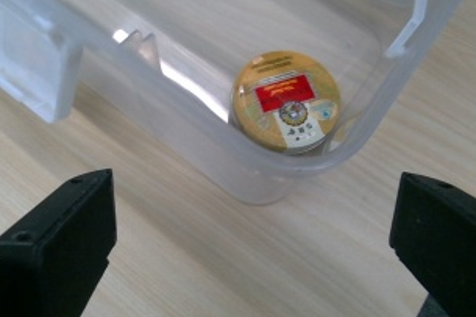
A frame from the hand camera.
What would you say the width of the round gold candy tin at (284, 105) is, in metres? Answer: About 0.066 metres.
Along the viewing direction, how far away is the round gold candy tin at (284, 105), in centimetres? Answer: About 20.9 centimetres.
